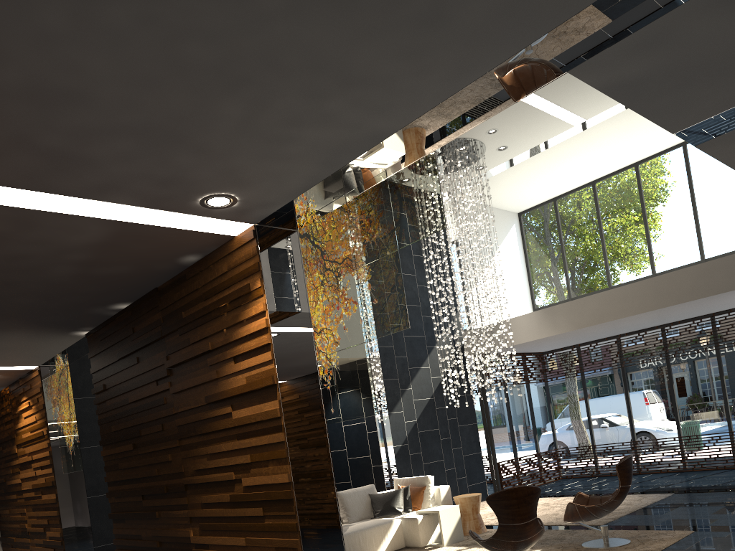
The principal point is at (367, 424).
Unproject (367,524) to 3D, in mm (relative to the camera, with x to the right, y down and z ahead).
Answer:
(5, 1262, 7809)

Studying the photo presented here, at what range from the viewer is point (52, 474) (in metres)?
6.72

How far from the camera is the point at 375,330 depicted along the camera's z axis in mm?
4654

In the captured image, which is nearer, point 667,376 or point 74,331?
point 74,331

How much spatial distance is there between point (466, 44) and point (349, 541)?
5.89 m

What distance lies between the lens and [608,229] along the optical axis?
40.3 ft

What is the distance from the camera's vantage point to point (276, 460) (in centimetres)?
359

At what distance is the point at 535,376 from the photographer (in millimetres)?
13363

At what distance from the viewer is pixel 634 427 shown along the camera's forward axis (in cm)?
1225

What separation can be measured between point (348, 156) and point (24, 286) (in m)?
2.46

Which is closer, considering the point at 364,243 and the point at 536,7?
the point at 536,7

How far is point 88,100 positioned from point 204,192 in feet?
2.91

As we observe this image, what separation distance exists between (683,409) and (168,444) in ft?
33.4

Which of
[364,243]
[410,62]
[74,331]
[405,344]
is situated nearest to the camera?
[410,62]

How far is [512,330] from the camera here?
11.4 m

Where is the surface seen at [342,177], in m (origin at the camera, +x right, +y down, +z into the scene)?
(-0.13, -1.23, 3.09)

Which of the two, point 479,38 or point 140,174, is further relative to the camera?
point 140,174

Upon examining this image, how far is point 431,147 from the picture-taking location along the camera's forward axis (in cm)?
291

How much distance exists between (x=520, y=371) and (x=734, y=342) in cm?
389

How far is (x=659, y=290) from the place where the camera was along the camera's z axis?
9.45 metres

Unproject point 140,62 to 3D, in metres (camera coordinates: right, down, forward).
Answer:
(-0.73, -1.17, 2.00)

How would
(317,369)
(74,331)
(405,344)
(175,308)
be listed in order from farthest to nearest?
(405,344)
(74,331)
(175,308)
(317,369)

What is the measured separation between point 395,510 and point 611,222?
311 inches
